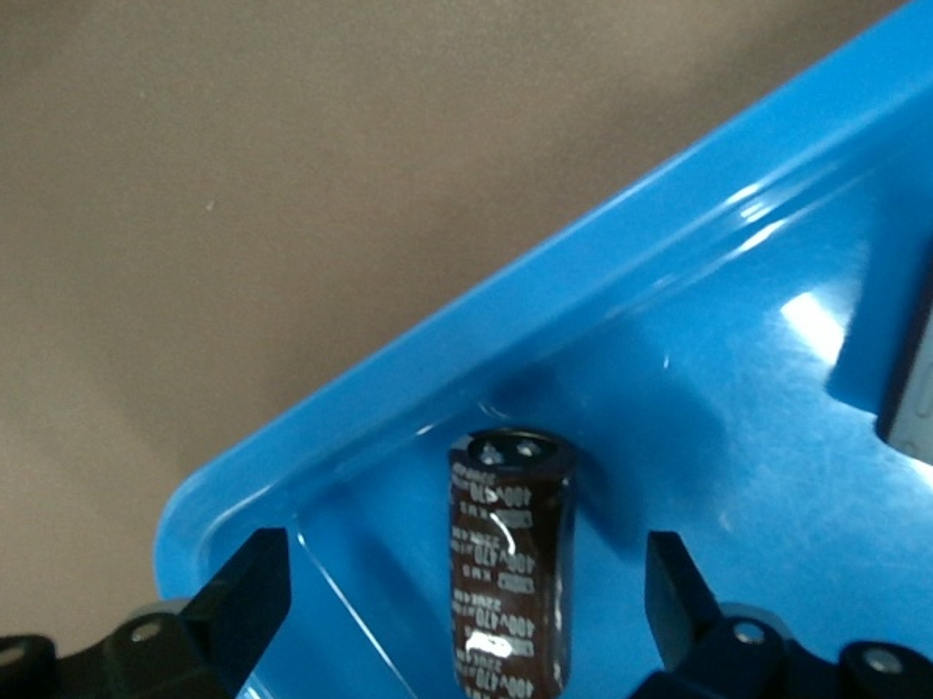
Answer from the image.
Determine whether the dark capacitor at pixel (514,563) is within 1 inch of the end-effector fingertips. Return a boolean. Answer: false
